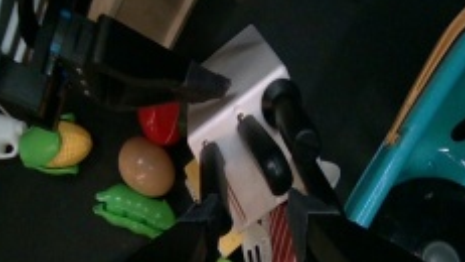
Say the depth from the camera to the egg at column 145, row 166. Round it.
roughly 29 centimeters
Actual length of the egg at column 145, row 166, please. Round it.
roughly 5 centimeters
